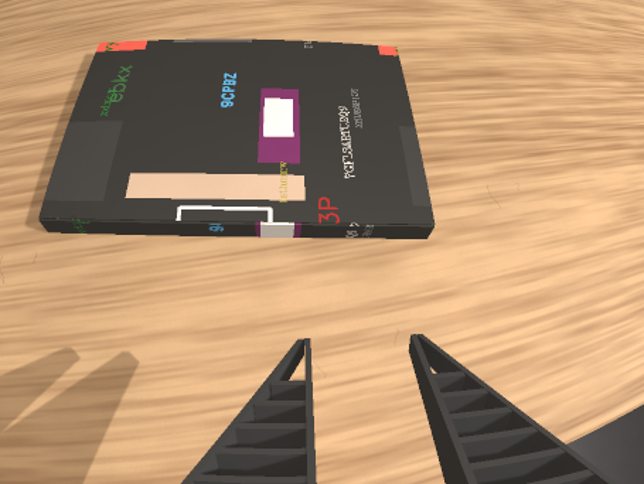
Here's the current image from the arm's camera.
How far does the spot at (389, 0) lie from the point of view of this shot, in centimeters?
35.2 cm

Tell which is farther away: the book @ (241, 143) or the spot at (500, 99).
the spot at (500, 99)

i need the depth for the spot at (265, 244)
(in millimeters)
236 mm

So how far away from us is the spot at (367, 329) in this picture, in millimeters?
221 mm

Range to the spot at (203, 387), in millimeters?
200 mm

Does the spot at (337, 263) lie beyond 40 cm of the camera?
no

